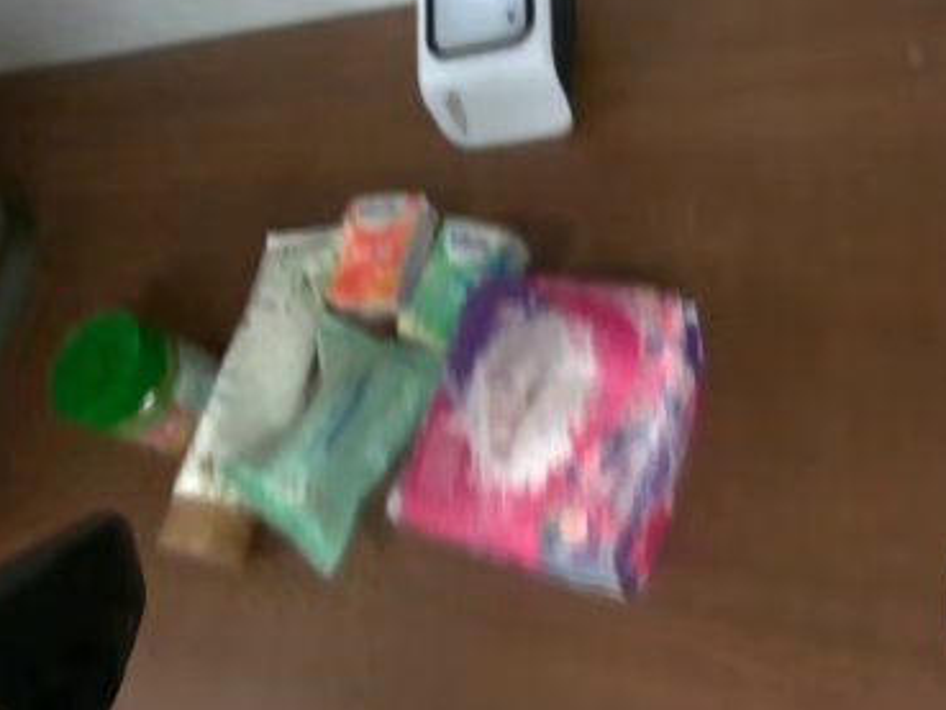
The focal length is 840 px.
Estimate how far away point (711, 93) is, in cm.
50.5
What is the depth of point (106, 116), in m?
0.74
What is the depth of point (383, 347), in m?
0.48
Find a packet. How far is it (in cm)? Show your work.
Location: (306, 483)
Edges: (277, 527), (380, 341)
Size in the image = √((380 - 277)² + (527 - 341)²) = 213 px
True size ≈ 11.2 cm
Distance from the camera = focal length · true size / size in the image = 840 · 11.2 / 213 = 44.2 cm
